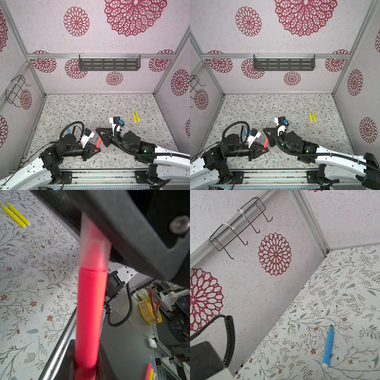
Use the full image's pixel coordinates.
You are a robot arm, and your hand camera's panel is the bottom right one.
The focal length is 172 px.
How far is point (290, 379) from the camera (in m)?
0.475
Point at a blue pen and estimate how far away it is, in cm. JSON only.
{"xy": [328, 345], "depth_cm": 46.2}
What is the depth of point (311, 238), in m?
0.855
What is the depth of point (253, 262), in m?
0.699
